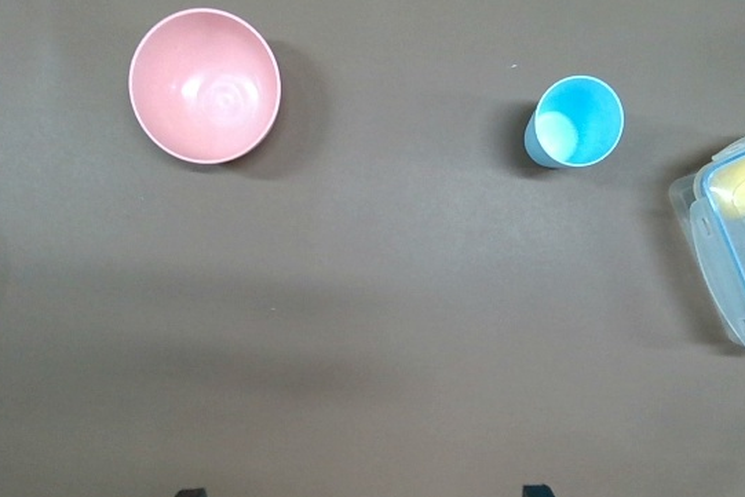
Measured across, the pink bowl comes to 13.7 cm.
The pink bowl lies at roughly 51.3 cm from the camera.
